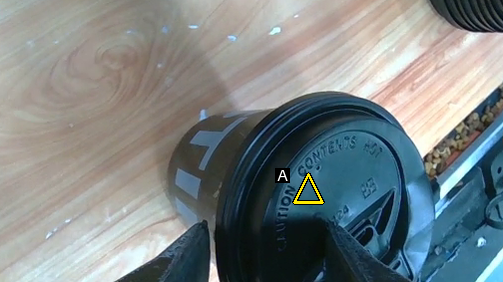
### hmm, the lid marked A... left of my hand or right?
Right.

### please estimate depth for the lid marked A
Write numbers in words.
Thirteen centimetres.

